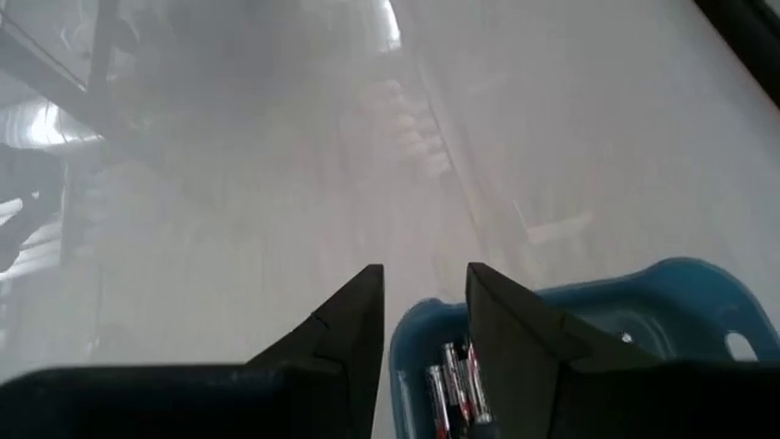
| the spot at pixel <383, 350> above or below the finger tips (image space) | below |
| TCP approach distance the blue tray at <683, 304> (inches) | 2.6 |
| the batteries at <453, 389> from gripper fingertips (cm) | 12.4 |
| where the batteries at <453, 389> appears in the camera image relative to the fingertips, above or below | below |
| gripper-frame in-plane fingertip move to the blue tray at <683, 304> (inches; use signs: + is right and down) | +5.2, +1.9 |
